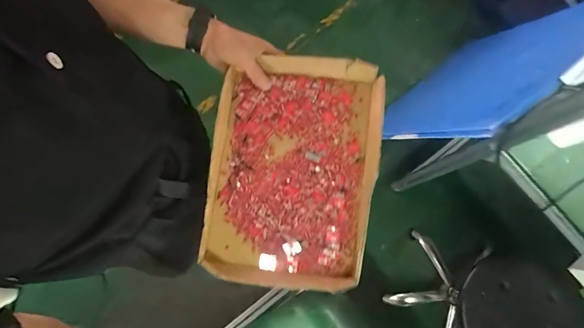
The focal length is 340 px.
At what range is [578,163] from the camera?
694 mm

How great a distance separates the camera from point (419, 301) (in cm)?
126.8

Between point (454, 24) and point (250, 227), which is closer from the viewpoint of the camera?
point (250, 227)

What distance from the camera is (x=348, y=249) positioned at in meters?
0.511

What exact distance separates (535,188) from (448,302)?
2.353 feet

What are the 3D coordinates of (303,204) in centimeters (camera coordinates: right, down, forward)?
(1.7, 5.9, 50.9)

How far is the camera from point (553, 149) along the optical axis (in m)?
0.705

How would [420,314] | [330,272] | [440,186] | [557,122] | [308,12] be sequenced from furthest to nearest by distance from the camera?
[308,12]
[440,186]
[420,314]
[557,122]
[330,272]

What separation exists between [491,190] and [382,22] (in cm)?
101.5

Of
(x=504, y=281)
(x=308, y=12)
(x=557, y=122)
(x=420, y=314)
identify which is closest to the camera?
(x=557, y=122)

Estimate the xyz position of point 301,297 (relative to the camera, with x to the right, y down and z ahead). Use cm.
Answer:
(2.0, 26.6, 68.2)

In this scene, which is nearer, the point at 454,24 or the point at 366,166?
the point at 366,166

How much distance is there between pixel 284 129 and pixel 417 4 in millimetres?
1548

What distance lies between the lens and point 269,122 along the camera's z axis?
1.726ft

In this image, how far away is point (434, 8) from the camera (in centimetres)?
168.8

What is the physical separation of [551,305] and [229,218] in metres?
0.901

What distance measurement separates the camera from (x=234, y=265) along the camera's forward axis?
0.491 metres

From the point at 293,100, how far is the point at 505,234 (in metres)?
1.241

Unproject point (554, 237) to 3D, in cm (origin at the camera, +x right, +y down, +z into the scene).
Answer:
(96.1, 26.9, 125.4)

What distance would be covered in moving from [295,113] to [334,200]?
14.5cm

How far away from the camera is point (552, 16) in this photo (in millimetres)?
1155

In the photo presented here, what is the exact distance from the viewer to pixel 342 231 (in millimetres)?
506

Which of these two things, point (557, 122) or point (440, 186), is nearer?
point (557, 122)
